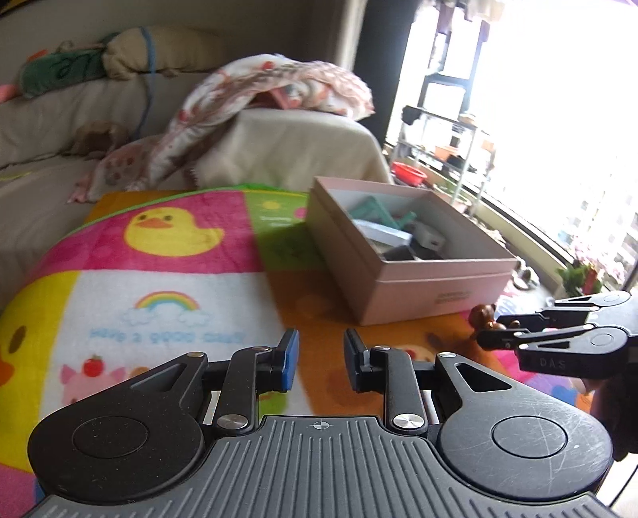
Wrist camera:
Point (x=462, y=48) sits 81.1 inches from the camera.
Depth comparison of point (x=390, y=266) and point (x=105, y=374): the farther is point (x=390, y=266).
Looking through the camera, point (x=531, y=51) is about 60.4 inches away.
Comparing point (x=137, y=334) and point (x=362, y=228), the more distant object is point (x=362, y=228).
